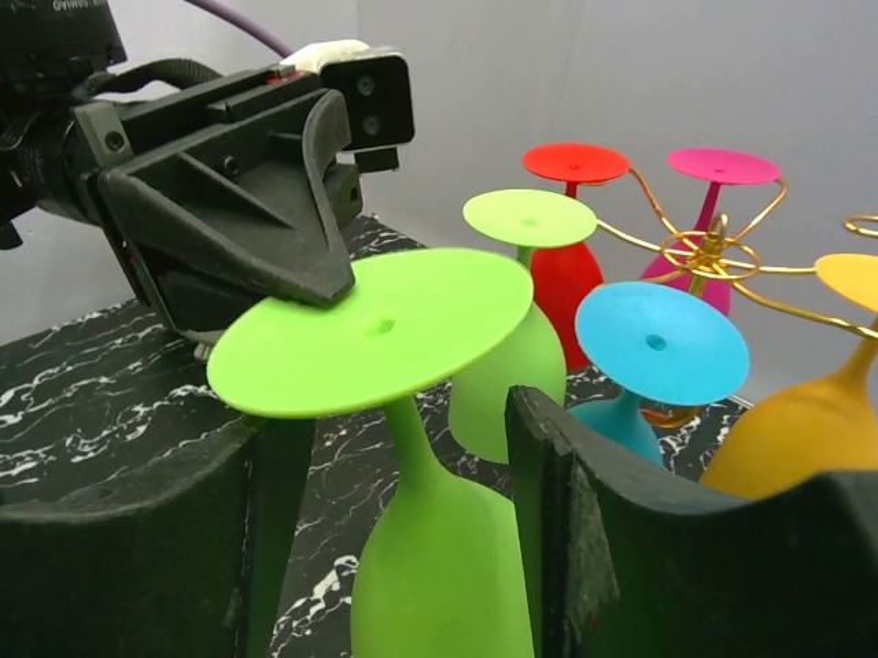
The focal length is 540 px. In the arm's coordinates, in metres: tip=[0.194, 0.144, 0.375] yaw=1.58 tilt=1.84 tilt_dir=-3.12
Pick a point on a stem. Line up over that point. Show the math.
Stem: pixel (419, 465)
Where the gripper would land: (410, 394)
Gap right in the image ≈ 0.003 m
Gap up in the image ≈ -0.012 m
Image right, in the arm's axes = (cos(yaw), sin(yaw)) = (cos(1.58), sin(1.58)) = (-0.009, 1.000)
Image up, in the arm's axes = (-sin(yaw), cos(yaw)) = (-1.000, -0.009)
Move = gap right × image right + gap up × image up = 0.003 × (-0.009, 1.000) + (-0.012) × (-1.000, -0.009) = (0.012, 0.003) m
Goal = tip + move = (0.194, 0.144) + (0.012, 0.003) = (0.206, 0.147) m
Distance to move = √(0.012² + 0.003²) = 0.012 m
Already lined up (within 0.02 m)? 0.012 < 0.02, so yes
